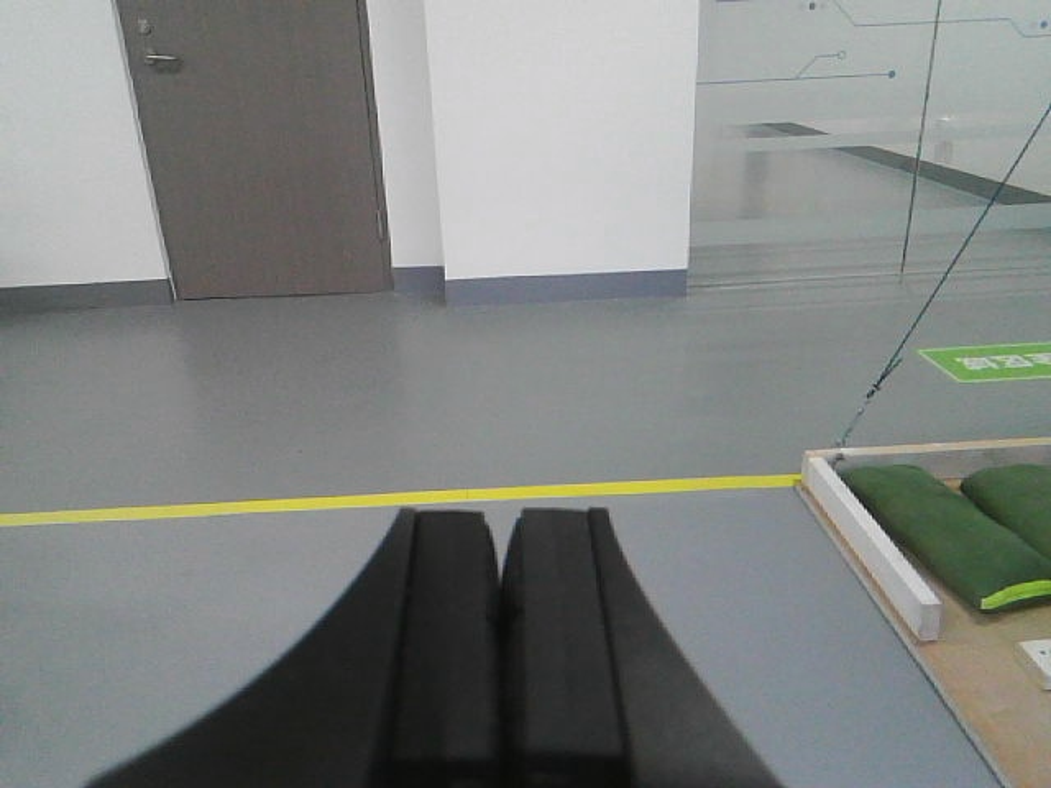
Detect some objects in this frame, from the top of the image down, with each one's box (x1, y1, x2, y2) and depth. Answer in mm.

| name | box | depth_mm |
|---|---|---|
| brown door | [117, 0, 391, 299] | 3136 |
| wooden base frame | [801, 438, 1051, 788] | 1301 |
| green sandbag | [842, 465, 1051, 612] | 1399 |
| green sandbag | [961, 465, 1051, 558] | 1592 |
| white plastic part | [1018, 639, 1051, 691] | 1272 |

